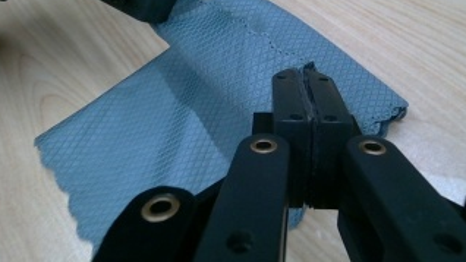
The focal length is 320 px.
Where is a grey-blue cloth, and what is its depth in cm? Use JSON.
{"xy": [156, 133], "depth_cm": 15.1}
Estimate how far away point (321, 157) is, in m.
0.076
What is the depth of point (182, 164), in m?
0.136
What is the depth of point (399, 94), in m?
0.157
